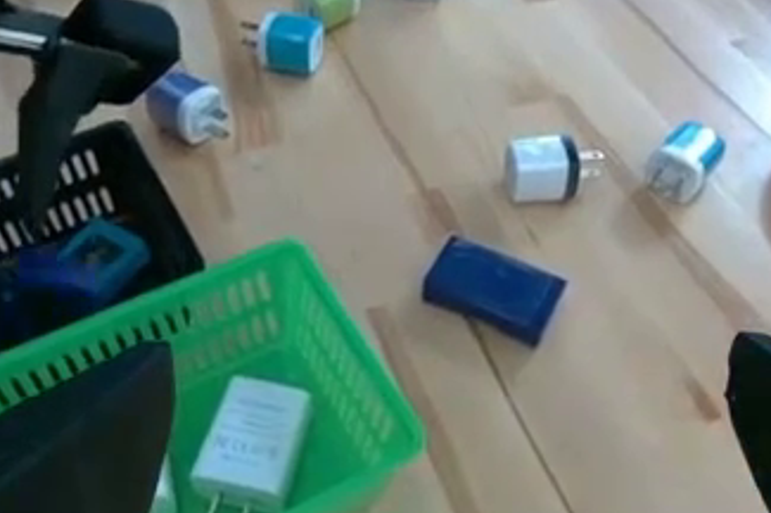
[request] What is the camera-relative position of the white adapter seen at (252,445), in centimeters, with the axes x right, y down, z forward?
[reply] (-5.6, 7.7, 30.4)
